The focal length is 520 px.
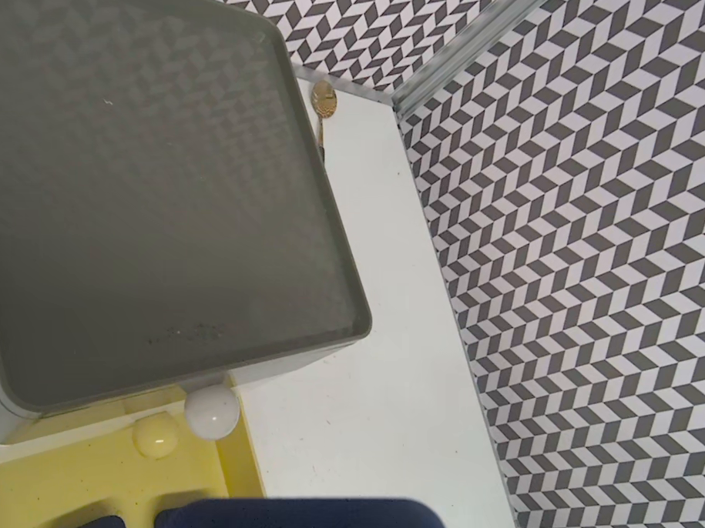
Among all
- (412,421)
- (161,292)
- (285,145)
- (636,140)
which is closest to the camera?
(161,292)

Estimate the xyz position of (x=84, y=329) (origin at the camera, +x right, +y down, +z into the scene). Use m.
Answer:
(-0.111, 0.026, 0.200)

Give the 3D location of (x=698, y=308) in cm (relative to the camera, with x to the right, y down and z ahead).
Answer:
(40.3, 5.5, 68.1)

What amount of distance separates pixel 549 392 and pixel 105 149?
723 millimetres

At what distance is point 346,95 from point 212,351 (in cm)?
62.9

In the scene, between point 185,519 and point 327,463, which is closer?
point 185,519

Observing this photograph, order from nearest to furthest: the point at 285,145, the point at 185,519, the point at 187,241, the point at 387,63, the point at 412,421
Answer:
the point at 185,519 → the point at 187,241 → the point at 285,145 → the point at 412,421 → the point at 387,63

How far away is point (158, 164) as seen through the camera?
10.07 inches

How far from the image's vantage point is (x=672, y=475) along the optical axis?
69.3cm

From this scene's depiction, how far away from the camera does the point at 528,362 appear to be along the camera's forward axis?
0.814 metres

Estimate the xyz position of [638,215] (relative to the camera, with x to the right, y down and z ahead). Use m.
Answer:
(0.350, -0.051, 0.723)

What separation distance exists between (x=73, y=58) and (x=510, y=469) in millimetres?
803

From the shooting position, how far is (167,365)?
0.220 metres

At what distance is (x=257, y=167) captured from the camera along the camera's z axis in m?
0.305

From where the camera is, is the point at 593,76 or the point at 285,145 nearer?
the point at 285,145

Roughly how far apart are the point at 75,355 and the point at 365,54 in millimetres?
700

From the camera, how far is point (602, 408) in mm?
748

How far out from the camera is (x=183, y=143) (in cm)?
27.2

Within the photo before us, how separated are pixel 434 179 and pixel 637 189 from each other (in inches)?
11.51

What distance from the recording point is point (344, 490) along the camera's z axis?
21.19 inches

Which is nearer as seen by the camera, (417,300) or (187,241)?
(187,241)

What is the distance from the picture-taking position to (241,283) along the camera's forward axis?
0.267 meters
